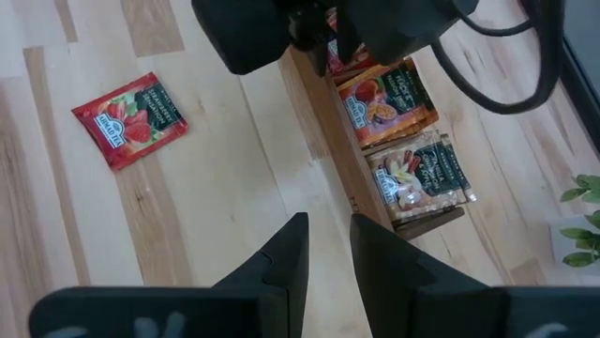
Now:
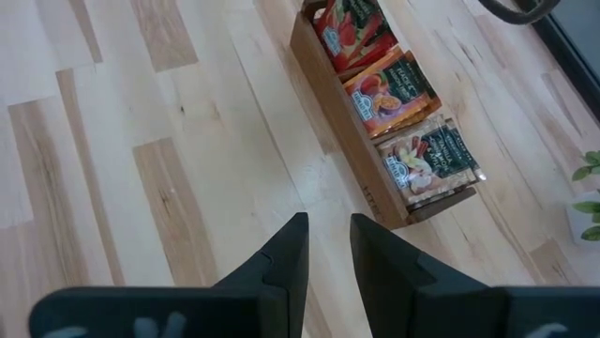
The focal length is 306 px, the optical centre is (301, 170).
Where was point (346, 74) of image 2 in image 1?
[341, 77]
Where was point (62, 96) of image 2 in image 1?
[29, 77]
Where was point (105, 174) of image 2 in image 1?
[75, 167]
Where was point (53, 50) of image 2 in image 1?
[20, 23]
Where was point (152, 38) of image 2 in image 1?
[134, 19]
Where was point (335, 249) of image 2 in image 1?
[316, 259]
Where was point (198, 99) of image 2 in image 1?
[181, 91]
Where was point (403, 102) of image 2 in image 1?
[399, 113]
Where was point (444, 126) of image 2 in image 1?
[439, 142]
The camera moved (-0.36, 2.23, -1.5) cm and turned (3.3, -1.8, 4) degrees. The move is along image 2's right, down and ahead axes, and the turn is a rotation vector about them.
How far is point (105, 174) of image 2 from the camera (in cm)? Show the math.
In image 1: (75, 167)
Lens distortion: small
With the camera's turn undone = (75, 167) rotated by (-3.3, 1.8, -4) degrees = (90, 200)
Parallax in y = 200 − 174 = 26 px
Pixels from centre = 200 − 170 = 30 px
Depth = (focal length × move down − pixels from centre × move ahead) ÷ parallax = (306 × 2.23 − 30 × (-1.5)) ÷ 26 = (682.38 − (-45)) ÷ 26 = 727.38 ÷ 26 = 28.0 cm
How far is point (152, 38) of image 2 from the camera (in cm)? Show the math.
In image 1: (134, 19)
Lens distortion: small
With the camera's turn undone = (134, 19) rotated by (-3.3, 1.8, -4) degrees = (141, 54)
Parallax in y = 54 − 38 = 16 px
Pixels from centre = 54 − 170 = -116 px
Depth = (focal length × move down − pixels from centre × move ahead) ÷ parallax = (306 × 2.23 − (-116) × (-1.5)) ÷ 16 = (682.38 − 174) ÷ 16 = 508.38 ÷ 16 = 31.8 cm
